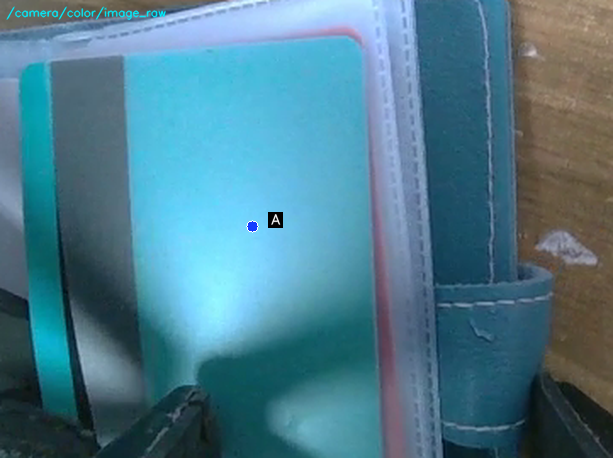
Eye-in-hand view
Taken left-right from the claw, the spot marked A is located 0.7 inches to the left.
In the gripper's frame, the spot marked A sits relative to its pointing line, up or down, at 1.1 inches up.
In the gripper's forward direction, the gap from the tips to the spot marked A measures 0.4 inches.
